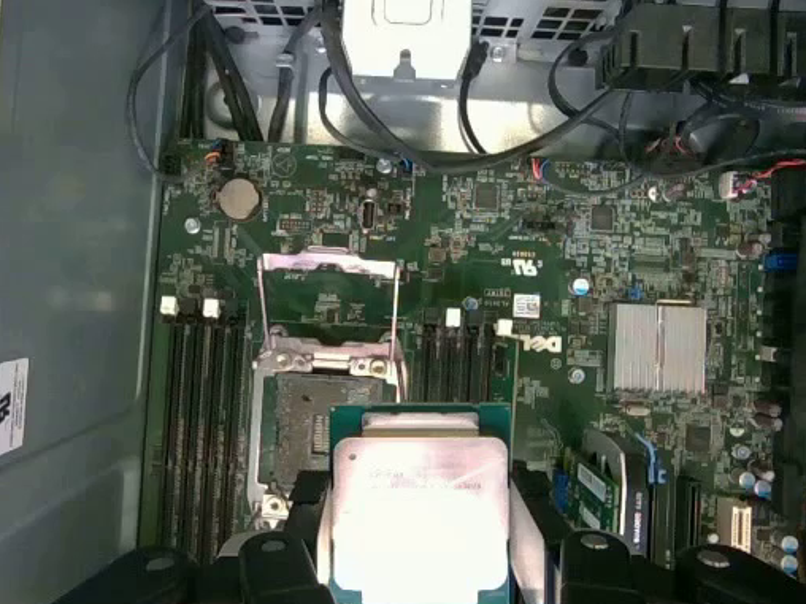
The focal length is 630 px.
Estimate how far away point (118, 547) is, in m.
0.30
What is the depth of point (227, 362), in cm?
31.1
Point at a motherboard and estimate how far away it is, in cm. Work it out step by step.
Location: (565, 295)
Endpoints: (151, 349), (760, 359)
Span in the image = √((760 − 151)² + (359 − 349)²) = 609 px
True span ≈ 30.1 cm
Depth = focal length × true span / span in the image = 630 × 30.1 / 609 = 31.1 cm
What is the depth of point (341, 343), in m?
0.31
